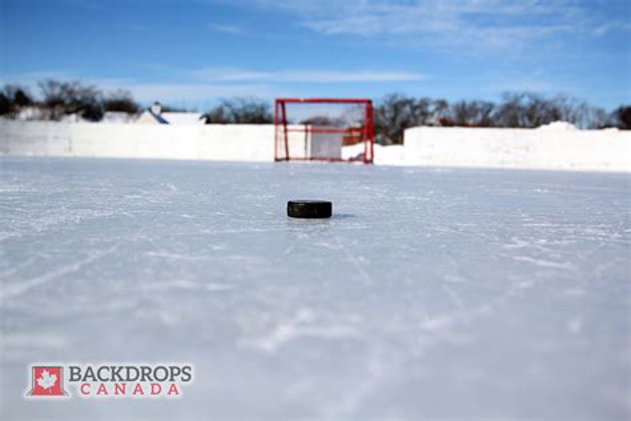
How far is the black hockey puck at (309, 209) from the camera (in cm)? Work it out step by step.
Endpoints: (286, 209), (332, 209)
Physical span ≈ 22.4 cm
Span in pixels = 332 - 286 = 46 px
Focal length ≈ 550 px
Distance from the camera = focal length · physical span / span in pixels = 550 · 22.4 / 46 = 267.8 cm
